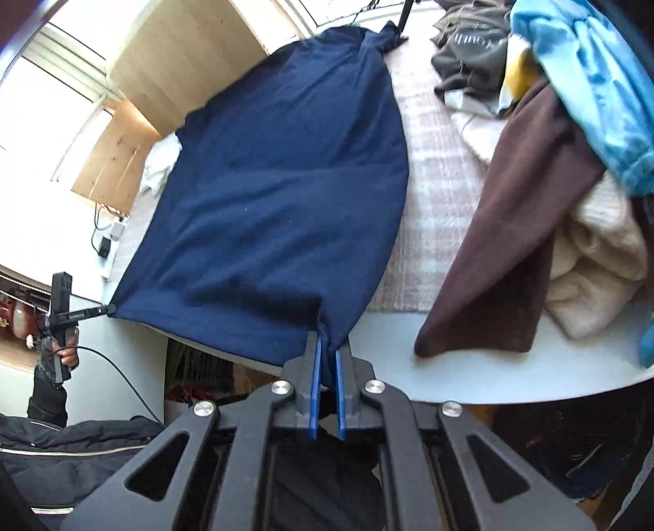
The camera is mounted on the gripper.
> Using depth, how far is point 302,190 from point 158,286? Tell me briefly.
Going straight from point 302,190 to point 158,286 covers 0.28 metres.
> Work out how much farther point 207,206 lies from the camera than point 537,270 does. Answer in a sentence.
The distance from the camera to point 207,206 minus the distance to point 537,270 comes out to 0.22 metres.
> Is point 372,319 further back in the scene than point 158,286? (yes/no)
No
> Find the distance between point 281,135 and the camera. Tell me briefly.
Along the camera's viewing axis, point 281,135 is 0.33 metres out.
